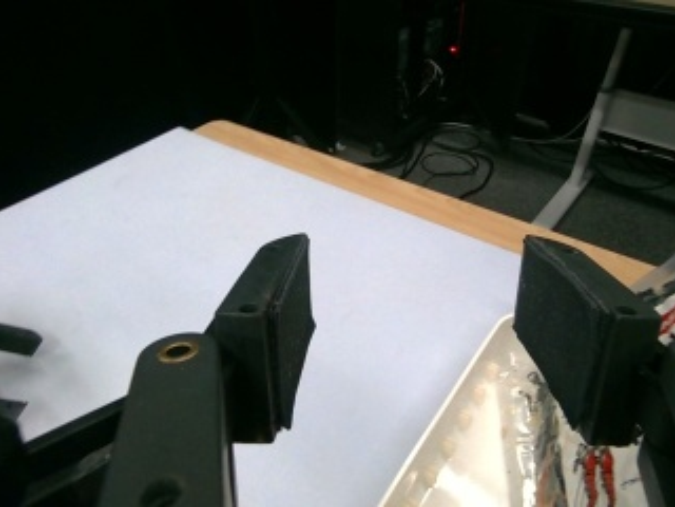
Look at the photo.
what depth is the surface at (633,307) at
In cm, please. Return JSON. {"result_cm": 6.9}
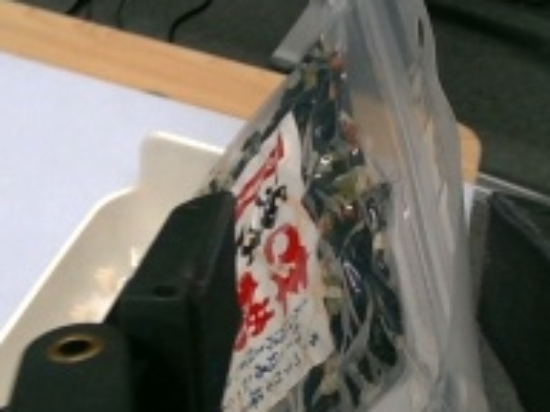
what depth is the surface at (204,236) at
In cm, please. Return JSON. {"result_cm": 9.0}
